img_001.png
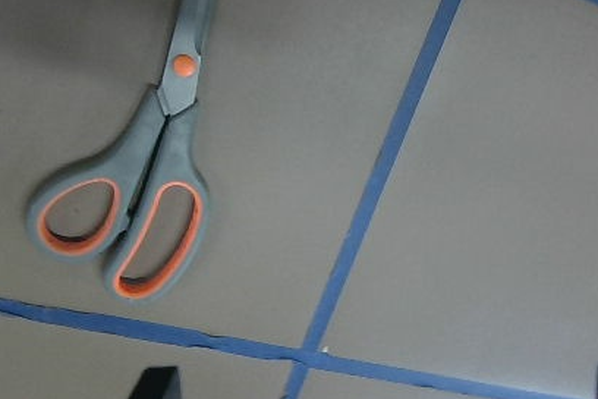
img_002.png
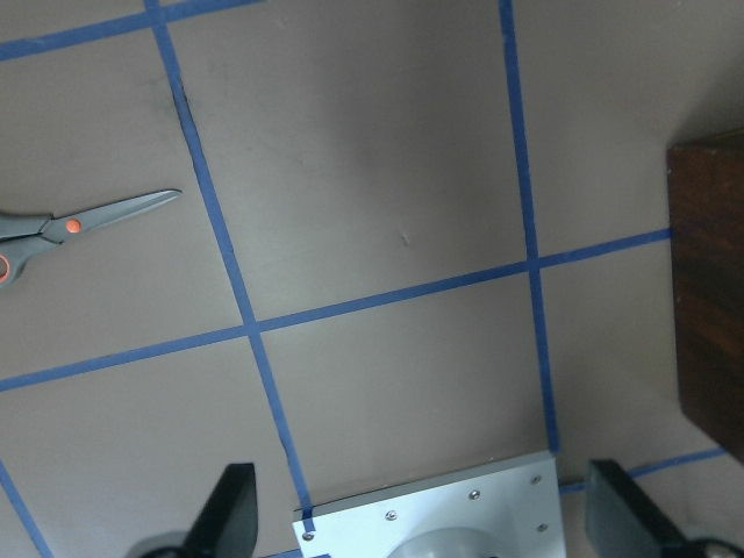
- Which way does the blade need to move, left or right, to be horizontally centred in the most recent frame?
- right
